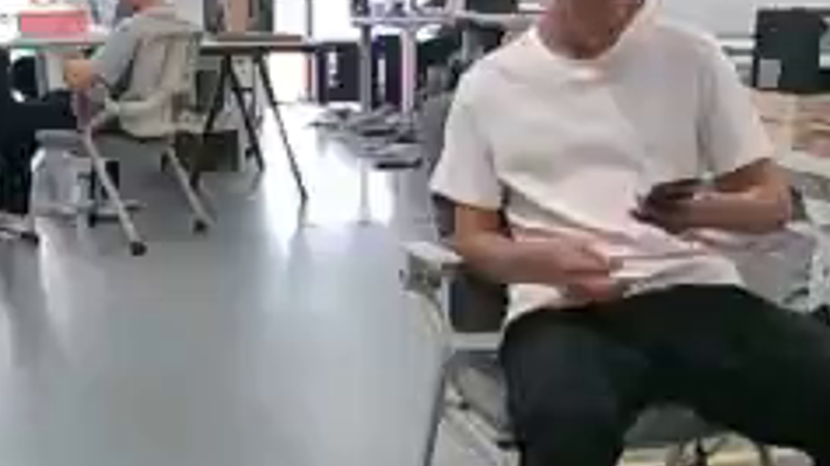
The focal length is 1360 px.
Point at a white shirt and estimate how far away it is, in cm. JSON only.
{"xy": [558, 141], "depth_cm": 195.0}
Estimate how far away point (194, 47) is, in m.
5.02
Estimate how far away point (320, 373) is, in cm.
372.4
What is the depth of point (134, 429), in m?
3.30
